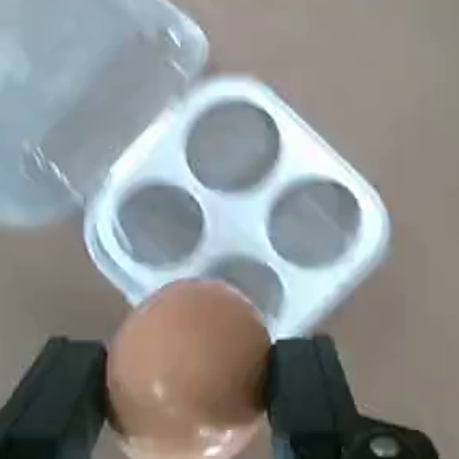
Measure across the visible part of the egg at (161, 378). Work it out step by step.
True span ≈ 3.4 cm
Edge pixels: (107, 378), (263, 378)
Apparent span = 263 - 107 = 156 px
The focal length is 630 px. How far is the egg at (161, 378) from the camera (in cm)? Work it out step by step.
Depth = focal length × true span / apparent span = 630 × 3.4 / 156 = 13.7 cm
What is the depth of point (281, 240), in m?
0.277
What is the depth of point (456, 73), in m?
0.277
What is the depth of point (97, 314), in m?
0.300
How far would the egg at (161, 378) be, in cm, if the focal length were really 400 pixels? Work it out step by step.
Depth = focal length × true span / apparent span = 400 × 3.4 / 156 = 8.7 cm
